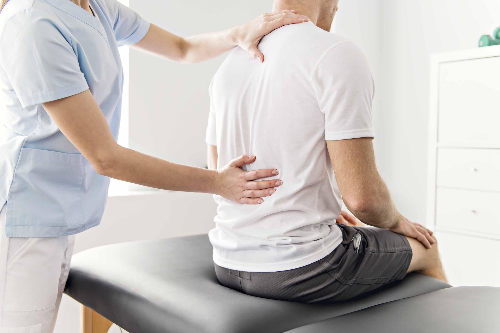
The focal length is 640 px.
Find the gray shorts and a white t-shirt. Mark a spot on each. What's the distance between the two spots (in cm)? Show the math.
Gray shorts: at (332, 270), depth ≈ 147.9 cm
White t-shirt: at (286, 142), depth ≈ 148.0 cm
Gap across the image ≈ 31.4 cm
Depth gap = 148.0 − 147.9 = 0.1 cm
Total distance = √(gap across the image² + depth gap²) = √(31.4² + 0.1²) = 31.4 cm
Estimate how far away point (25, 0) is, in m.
1.386
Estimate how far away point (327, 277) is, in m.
1.475
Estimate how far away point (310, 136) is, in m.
1.472
